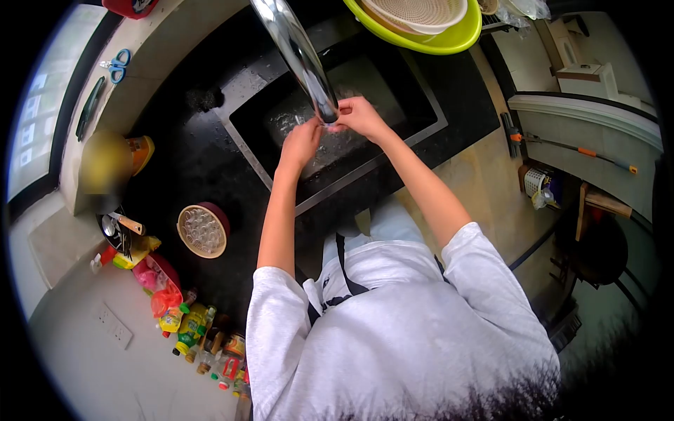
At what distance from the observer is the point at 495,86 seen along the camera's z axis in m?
1.090

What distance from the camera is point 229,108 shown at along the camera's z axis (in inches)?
17.73

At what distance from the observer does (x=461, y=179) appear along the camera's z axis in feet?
4.554

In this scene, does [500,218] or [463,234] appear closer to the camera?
[463,234]

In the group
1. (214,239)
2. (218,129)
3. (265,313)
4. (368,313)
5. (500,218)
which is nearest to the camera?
(265,313)

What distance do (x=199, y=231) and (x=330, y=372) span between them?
511mm

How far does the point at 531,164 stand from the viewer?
4.152ft

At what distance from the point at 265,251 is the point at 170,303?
574 mm

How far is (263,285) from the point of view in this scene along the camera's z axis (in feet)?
1.026

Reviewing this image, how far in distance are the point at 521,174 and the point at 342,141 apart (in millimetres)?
1727

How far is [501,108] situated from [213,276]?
80.95 inches

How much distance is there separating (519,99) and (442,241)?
152.4cm

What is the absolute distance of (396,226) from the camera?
2.152ft

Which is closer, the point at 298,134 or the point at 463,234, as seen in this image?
the point at 463,234

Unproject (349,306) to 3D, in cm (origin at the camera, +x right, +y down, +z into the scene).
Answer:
(1.9, 17.5, 36.5)

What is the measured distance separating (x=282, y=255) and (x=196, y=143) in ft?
1.387

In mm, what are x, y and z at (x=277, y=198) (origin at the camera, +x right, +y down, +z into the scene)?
(-113, -20, 383)

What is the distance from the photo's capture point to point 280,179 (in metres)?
0.395

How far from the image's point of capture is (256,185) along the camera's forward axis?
0.543m

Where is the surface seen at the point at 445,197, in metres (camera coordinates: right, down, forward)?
(0.176, -0.020, 0.327)

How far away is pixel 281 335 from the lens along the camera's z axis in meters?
0.254

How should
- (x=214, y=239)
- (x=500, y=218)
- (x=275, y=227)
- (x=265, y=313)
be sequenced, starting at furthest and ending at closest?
(x=500, y=218), (x=214, y=239), (x=275, y=227), (x=265, y=313)

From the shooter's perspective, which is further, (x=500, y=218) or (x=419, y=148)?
(x=500, y=218)
